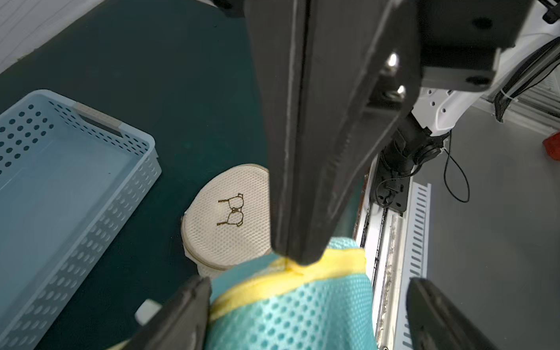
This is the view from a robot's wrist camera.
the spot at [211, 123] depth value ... 53.8 cm
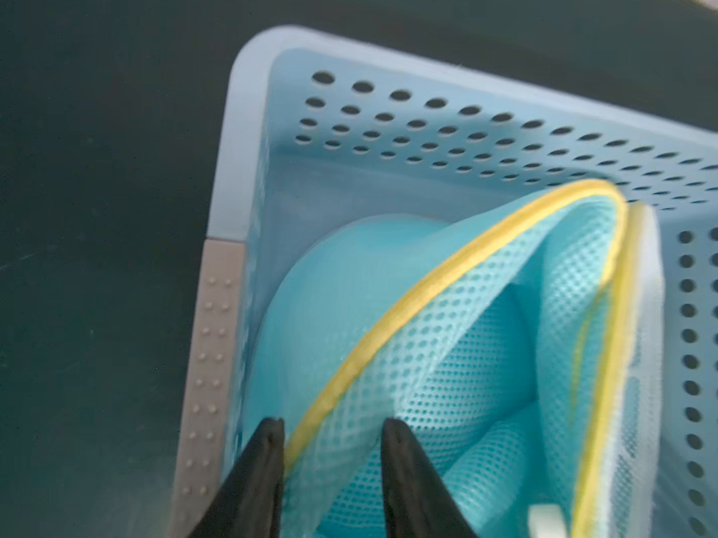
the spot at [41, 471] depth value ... 14.5 cm
